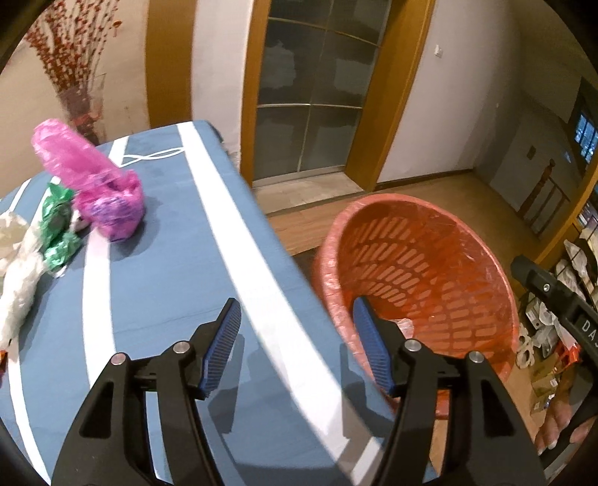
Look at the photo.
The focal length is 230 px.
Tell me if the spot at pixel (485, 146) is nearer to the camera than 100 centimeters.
nope
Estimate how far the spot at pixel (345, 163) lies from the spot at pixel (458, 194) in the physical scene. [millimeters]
Close to 1471 millimeters.
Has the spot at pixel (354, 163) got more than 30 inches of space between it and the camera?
yep
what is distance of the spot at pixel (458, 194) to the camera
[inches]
That's 83.0 inches.
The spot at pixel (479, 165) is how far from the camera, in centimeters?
Its depth is about 282.3 centimeters.
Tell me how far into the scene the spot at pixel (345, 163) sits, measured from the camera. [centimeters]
The camera is 174.5 centimeters from the spot at pixel (345, 163).
